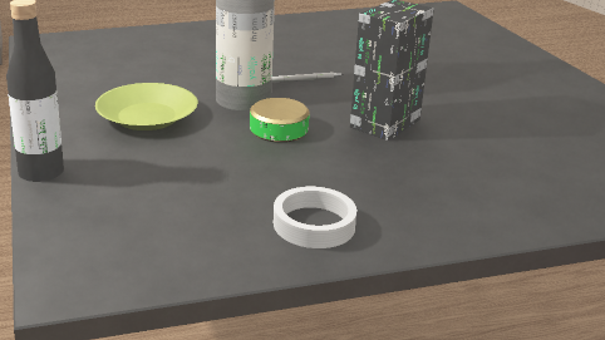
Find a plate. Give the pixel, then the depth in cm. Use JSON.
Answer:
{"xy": [146, 106], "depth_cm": 118.7}

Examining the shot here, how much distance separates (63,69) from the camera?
131.0 cm

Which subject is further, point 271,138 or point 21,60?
point 271,138

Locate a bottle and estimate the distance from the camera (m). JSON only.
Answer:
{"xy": [33, 99], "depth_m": 0.924}

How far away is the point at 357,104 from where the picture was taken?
1.141 m

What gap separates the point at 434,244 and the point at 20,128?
1.691 feet

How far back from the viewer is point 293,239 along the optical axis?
893 mm

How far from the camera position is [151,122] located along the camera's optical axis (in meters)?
1.138

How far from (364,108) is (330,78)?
206 millimetres

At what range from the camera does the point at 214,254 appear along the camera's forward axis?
86.9cm

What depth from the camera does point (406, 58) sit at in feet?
3.586

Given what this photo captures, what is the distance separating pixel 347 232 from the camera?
90.0cm

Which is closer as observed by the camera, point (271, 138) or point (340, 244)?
point (340, 244)

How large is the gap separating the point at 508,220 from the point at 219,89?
0.472 meters

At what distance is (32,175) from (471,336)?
46.31 inches

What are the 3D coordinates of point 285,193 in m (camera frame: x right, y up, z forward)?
(-0.021, -0.028, 0.944)

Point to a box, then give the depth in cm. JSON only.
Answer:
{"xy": [390, 68], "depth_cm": 108.4}

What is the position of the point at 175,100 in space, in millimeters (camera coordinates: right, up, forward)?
(-196, 106, 1193)

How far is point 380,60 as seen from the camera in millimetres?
1089
